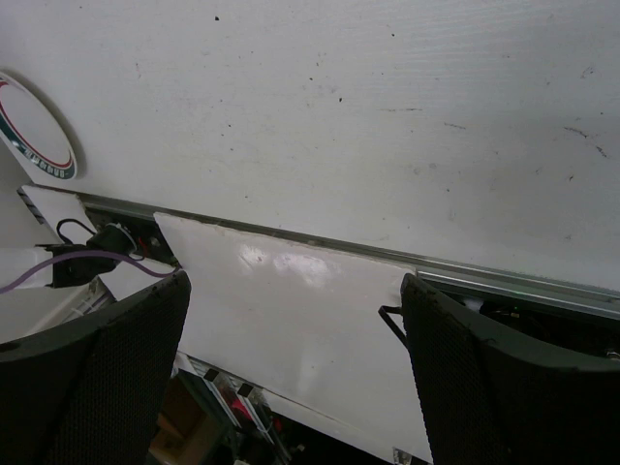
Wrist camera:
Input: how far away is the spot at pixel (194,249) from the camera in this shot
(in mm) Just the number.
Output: 602
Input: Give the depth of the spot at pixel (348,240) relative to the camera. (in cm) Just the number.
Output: 43.3
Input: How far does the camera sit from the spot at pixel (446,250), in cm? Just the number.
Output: 37.7
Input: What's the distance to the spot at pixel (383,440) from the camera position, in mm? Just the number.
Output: 753
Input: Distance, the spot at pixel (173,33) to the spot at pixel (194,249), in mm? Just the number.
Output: 327
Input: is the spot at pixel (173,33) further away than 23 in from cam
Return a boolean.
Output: False
